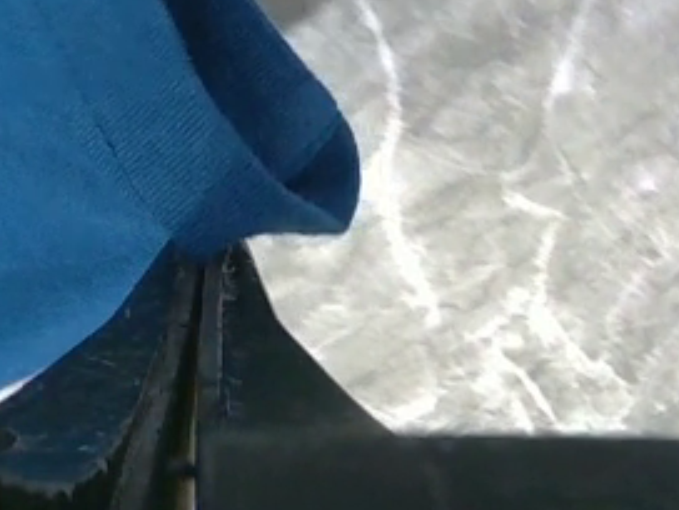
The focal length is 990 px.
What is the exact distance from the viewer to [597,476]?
0.114 ft

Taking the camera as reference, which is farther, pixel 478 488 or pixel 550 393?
pixel 550 393

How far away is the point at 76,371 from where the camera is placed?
9.3cm

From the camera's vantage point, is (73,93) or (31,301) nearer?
(73,93)

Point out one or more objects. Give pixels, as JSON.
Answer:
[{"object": "rolled hem", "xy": [273, 153]}]

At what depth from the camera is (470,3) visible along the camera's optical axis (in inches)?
6.65

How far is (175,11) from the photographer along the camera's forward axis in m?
0.168

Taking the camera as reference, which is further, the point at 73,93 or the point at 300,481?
the point at 73,93

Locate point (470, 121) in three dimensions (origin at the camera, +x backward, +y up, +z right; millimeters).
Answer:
(-185, 25, 24)

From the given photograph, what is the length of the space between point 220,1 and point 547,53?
59 millimetres

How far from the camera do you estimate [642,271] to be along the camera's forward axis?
21.0 cm

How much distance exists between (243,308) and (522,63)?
0.289 feet

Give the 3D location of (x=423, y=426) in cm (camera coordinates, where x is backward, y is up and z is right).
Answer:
(-24.3, -4.0, 1.9)

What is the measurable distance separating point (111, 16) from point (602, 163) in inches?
3.80

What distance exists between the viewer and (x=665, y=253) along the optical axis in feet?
0.680

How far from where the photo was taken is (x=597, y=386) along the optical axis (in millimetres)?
234

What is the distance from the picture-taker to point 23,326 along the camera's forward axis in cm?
22.3

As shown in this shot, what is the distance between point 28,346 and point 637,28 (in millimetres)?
148
